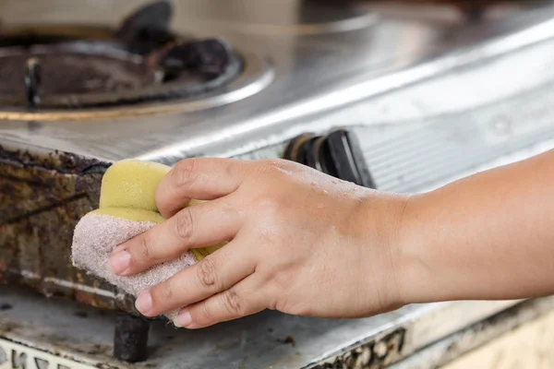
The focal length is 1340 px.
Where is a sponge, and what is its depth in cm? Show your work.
Position in the image: (126, 224)
Endpoints: (126, 160), (130, 294)
Span in the image = √((130 − 126)² + (294 − 160)²) = 134 px
Physical span ≈ 7.3 cm
Distance = focal length × physical span / span in the image = 1340 × 7.3 / 134 = 73.0 cm
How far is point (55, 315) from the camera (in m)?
0.860
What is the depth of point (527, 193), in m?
0.669
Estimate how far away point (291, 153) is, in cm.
85.3
